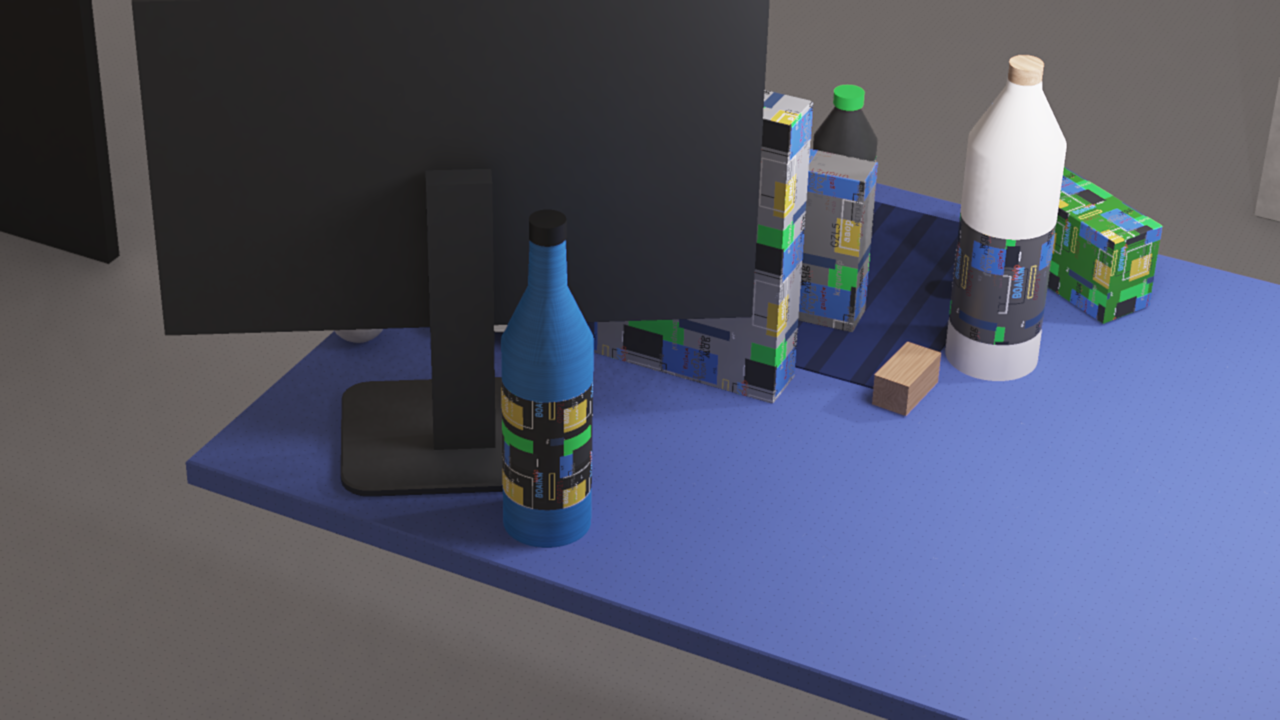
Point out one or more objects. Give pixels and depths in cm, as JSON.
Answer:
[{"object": "bottle", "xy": [547, 400], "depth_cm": 201.4}]

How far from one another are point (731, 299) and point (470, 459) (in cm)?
27.1

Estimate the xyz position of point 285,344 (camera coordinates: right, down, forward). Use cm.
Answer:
(-57.3, -2.5, 399.0)

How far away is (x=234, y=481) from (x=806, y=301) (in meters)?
0.583

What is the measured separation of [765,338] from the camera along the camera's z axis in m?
2.252

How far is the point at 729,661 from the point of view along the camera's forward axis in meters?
2.011

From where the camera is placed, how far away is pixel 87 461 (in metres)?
3.710

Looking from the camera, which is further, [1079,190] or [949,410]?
[1079,190]

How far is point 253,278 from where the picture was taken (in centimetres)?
211.3

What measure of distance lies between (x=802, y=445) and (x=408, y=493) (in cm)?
36.0

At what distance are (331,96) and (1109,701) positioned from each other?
794 mm

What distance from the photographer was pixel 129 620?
3402 millimetres

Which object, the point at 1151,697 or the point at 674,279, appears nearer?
the point at 1151,697

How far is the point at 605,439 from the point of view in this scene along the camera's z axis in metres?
2.233

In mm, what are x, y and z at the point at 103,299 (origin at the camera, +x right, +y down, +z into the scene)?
(-890, -100, 4092)

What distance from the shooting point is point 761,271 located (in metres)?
2.216

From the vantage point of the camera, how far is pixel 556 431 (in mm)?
2033

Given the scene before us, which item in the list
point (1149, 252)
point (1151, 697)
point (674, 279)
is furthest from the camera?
point (1149, 252)
